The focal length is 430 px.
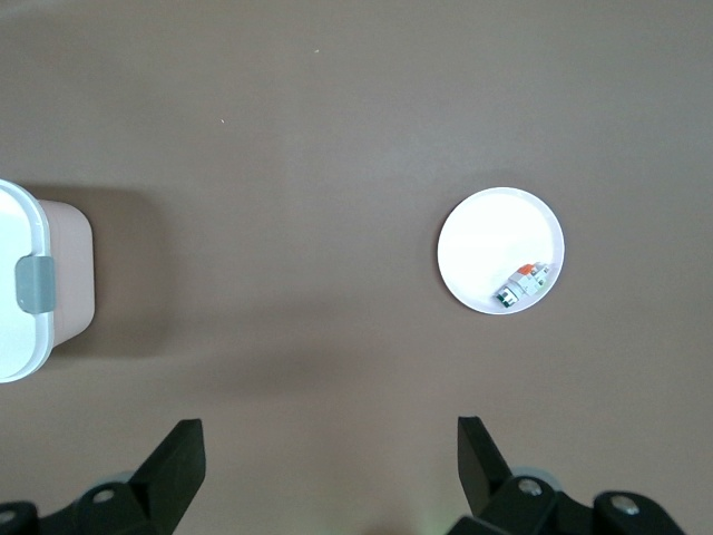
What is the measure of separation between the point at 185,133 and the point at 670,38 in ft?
2.313

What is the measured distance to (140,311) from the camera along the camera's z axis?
0.647 meters

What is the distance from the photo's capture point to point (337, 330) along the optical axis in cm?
65.2

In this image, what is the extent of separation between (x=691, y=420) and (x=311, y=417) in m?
0.594

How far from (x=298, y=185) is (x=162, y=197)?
20.1 centimetres

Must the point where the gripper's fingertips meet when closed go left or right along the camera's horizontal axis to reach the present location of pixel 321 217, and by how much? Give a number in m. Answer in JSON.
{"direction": "left", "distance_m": 0.045}

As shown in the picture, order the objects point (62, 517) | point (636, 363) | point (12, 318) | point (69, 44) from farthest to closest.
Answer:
point (636, 363) → point (69, 44) → point (12, 318) → point (62, 517)

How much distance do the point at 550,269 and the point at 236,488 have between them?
1.940ft

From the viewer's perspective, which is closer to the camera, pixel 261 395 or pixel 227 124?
pixel 227 124

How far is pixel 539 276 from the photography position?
24.00 inches

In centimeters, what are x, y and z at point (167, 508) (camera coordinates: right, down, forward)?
(-5.5, 6.8, 12.2)

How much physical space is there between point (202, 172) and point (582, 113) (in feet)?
1.829

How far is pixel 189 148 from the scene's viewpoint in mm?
622

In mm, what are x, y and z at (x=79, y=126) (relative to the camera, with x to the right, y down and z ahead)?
(-404, -207, 618)

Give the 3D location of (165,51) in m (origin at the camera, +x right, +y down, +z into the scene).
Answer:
(-0.276, -0.309, 0.607)

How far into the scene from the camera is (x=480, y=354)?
2.154ft

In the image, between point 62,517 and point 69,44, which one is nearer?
point 62,517

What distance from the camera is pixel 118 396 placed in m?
0.661

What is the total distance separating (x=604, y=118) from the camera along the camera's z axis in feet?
2.032

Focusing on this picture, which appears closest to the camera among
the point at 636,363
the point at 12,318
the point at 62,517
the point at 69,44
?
the point at 62,517

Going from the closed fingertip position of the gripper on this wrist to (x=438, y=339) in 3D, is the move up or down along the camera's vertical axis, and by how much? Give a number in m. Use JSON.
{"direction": "down", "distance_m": 0.046}

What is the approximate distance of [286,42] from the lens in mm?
607

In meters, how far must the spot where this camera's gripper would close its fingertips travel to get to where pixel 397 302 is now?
0.488

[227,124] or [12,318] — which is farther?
[227,124]

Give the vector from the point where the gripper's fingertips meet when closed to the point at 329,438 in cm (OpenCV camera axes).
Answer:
(-3.6, 20.4, 50.7)

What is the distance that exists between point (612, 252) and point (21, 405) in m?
0.932

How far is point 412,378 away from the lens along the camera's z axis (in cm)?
66.0
